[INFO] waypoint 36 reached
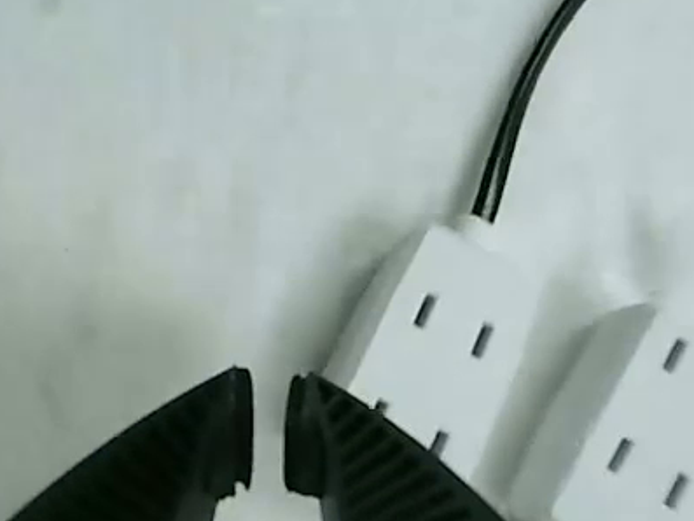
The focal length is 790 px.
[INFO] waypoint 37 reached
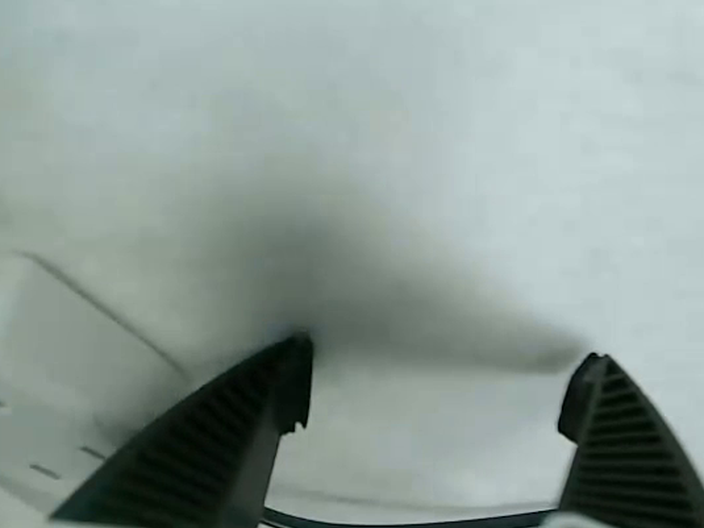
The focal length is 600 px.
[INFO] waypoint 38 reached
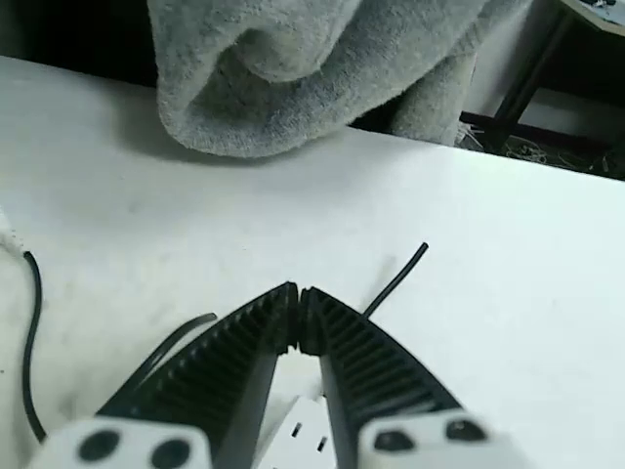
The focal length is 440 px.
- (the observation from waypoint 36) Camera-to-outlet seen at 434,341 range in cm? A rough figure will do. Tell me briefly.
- Roughly 15 cm from the viewpoint.
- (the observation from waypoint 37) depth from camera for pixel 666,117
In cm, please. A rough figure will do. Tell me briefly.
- It's 9 cm away.
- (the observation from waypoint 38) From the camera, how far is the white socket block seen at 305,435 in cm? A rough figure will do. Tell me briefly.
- Roughly 19 cm from the viewpoint.
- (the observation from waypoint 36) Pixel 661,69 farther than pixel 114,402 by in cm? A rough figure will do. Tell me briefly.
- It's 3 cm deeper.
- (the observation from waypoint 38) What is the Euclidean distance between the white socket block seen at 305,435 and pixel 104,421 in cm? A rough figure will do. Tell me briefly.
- Around 13 cm, point to point.
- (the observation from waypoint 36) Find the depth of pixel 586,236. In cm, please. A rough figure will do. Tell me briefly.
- I'd estimate 17 cm.
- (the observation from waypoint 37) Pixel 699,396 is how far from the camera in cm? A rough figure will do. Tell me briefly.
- Roughly 14 cm.
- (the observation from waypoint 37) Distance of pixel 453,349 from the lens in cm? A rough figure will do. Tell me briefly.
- Close to 12 cm.
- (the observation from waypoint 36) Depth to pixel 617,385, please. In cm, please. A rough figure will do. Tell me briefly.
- 15 cm.
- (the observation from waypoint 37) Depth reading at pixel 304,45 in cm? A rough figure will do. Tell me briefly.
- Approximately 8 cm.
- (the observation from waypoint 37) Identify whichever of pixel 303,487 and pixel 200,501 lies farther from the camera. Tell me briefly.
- Pixel 303,487 is the farther one.
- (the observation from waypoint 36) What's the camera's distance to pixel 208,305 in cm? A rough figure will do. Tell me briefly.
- 16 cm, roughly.
